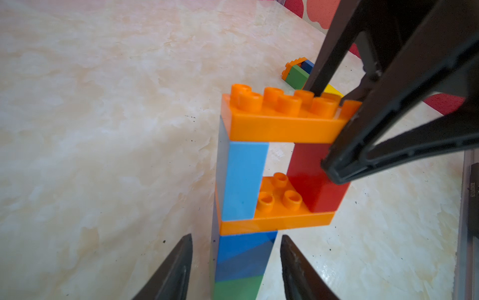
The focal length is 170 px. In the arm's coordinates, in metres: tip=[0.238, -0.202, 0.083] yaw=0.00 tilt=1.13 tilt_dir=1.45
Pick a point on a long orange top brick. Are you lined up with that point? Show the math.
Long orange top brick: at (283, 127)
Where the gripper would land if lowered straight down: (236, 241)
Gap right in the image ≈ 0.001 m
Gap up in the image ≈ 0.024 m
Image right, in the arm's axes = (cos(yaw), sin(yaw)) = (cos(0.00), sin(0.00)) = (1.000, 0.000)
Image up, in the arm's axes = (-sin(yaw), cos(yaw)) = (0.000, 1.000)
Move = gap right × image right + gap up × image up = 0.001 × (1.000, 0.000) + 0.024 × (0.000, 1.000) = (0.001, 0.024) m
Goal = tip + move = (0.238, -0.202) + (0.001, 0.024) = (0.239, -0.178) m
Distance to move = √(0.001² + 0.024²) = 0.024 m
Lined up (within 0.02 m)? 0.024 ≥ 0.02, so no
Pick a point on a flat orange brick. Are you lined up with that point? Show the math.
Flat orange brick: at (274, 221)
Where the gripper would land if lowered straight down: (236, 241)
Gap right in the image ≈ 0.010 m
Gap up in the image ≈ 0.003 m
Image right, in the arm's axes = (cos(yaw), sin(yaw)) = (cos(0.00), sin(0.00)) = (1.000, 0.000)
Image up, in the arm's axes = (-sin(yaw), cos(yaw)) = (0.000, 1.000)
Move = gap right × image right + gap up × image up = 0.010 × (1.000, 0.000) + 0.003 × (0.000, 1.000) = (0.010, 0.003) m
Goal = tip + move = (0.238, -0.202) + (0.010, 0.003) = (0.248, -0.199) m
Distance to move = √(0.010² + 0.003²) = 0.010 m
Lined up (within 0.02 m)? 0.010 < 0.02, so yes
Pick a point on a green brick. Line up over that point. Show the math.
Green brick: at (297, 77)
Where the gripper would land if lowered straight down: (236, 241)
Gap right in the image ≈ 0.136 m
Gap up in the image ≈ 0.284 m
Image right, in the arm's axes = (cos(yaw), sin(yaw)) = (cos(0.00), sin(0.00)) = (1.000, 0.000)
Image up, in the arm's axes = (-sin(yaw), cos(yaw)) = (0.000, 1.000)
Move = gap right × image right + gap up × image up = 0.136 × (1.000, 0.000) + 0.284 × (0.000, 1.000) = (0.136, 0.284) m
Goal = tip + move = (0.238, -0.202) + (0.136, 0.284) = (0.374, 0.082) m
Distance to move = √(0.136² + 0.284²) = 0.315 m
Lined up before the move (within 0.02 m)? 0.315 ≥ 0.02, so no
